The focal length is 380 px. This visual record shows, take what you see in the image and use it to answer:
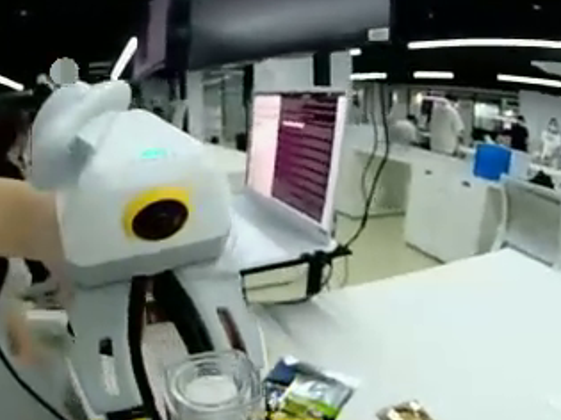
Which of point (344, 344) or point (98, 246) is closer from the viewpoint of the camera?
point (98, 246)

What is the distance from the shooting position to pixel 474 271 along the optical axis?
87.8 centimetres

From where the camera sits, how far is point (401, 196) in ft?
12.799

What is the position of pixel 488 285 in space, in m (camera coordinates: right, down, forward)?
(0.511, 0.161, 0.800)

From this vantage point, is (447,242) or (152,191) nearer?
(152,191)

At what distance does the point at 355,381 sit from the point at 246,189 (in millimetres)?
522

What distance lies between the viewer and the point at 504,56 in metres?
4.646

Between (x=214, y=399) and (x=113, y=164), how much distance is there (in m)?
0.088

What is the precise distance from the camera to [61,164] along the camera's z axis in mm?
132

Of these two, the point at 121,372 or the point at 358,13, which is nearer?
the point at 121,372

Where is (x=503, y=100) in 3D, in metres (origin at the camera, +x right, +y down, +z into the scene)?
(3.451, -1.736, 4.880)

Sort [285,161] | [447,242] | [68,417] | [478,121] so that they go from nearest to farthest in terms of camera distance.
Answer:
[68,417] < [285,161] < [447,242] < [478,121]

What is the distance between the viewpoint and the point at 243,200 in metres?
0.831

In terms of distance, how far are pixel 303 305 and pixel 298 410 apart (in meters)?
0.274

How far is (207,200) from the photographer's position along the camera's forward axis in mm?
146

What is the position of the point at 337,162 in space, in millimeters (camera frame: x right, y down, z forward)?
(88, -73, 573)

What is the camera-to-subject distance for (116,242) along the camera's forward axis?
139 mm

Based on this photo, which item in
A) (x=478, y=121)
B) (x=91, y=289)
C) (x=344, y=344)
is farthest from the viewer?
(x=478, y=121)

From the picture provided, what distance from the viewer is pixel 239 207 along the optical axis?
2.570ft

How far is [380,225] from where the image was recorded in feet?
12.572

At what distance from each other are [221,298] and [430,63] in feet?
19.603

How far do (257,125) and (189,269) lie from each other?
673mm

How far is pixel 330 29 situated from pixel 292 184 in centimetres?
30.4
